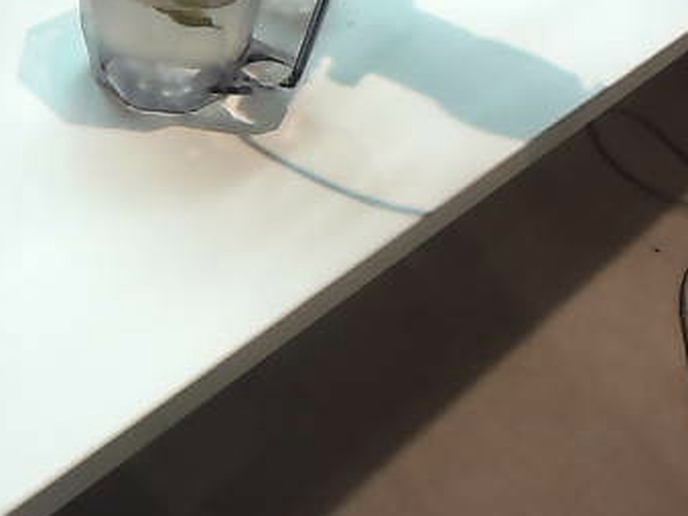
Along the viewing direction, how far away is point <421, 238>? 39.8 centimetres
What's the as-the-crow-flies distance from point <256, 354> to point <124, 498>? 79.6 centimetres
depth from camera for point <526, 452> 122.5 centimetres
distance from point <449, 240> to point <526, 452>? 34.5 centimetres
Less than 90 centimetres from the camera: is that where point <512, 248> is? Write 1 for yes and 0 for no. 0
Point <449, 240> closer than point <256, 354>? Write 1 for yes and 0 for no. 0
